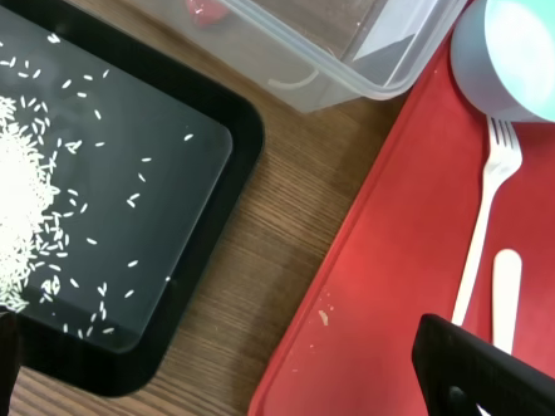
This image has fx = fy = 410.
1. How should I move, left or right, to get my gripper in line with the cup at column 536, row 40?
right
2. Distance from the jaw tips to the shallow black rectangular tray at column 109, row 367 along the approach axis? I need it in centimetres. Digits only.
10.4
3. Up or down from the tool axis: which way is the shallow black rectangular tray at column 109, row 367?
down
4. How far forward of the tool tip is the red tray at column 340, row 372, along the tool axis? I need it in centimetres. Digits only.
13.3
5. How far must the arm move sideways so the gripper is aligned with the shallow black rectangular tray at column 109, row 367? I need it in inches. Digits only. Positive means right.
-2.6
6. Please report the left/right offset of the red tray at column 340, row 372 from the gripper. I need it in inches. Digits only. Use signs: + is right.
+3.4
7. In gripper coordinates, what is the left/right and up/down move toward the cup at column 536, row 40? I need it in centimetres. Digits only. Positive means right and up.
[+25.2, +3.8]
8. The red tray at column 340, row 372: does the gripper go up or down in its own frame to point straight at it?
down
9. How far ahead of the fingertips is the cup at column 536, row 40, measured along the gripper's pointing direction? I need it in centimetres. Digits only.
27.1
